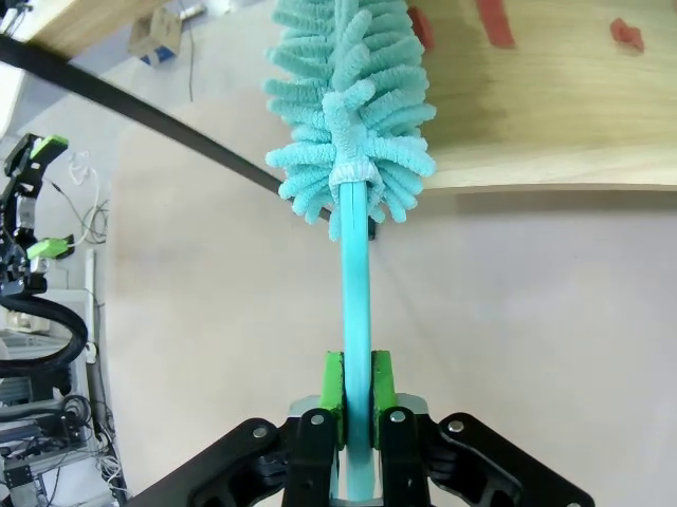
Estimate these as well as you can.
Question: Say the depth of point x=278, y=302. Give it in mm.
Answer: It's roughly 424 millimetres from the lens.

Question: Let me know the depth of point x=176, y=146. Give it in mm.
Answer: Its depth is about 511 millimetres.

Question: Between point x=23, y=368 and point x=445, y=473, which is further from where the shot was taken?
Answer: It's point x=23, y=368.

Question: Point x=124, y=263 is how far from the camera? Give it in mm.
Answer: 544 millimetres.

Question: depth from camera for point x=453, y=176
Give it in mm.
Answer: The camera is 199 millimetres from point x=453, y=176.

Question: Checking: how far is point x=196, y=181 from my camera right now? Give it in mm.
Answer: Roughly 488 millimetres.

